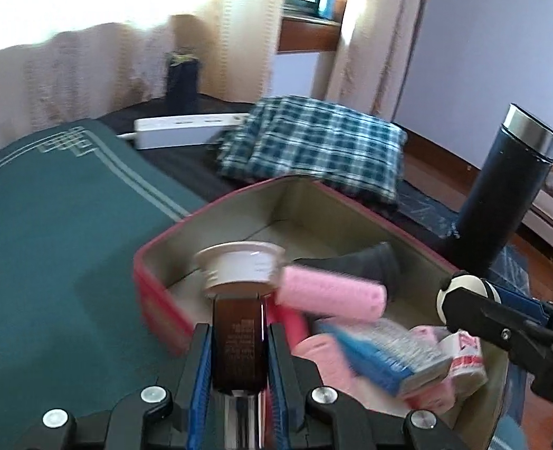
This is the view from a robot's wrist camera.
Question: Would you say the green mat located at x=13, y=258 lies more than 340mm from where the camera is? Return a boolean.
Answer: false

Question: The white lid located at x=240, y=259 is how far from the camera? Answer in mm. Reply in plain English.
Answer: The camera is 212mm from the white lid located at x=240, y=259.

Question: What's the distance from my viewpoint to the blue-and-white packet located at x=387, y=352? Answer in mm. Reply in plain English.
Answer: The camera is 172mm from the blue-and-white packet located at x=387, y=352.

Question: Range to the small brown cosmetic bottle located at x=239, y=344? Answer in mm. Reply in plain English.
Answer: Looks like 109mm.

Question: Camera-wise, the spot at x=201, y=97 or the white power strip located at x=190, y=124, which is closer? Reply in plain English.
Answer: The white power strip located at x=190, y=124 is nearer the lens.

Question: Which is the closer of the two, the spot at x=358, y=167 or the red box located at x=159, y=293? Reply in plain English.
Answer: I'd say the red box located at x=159, y=293.

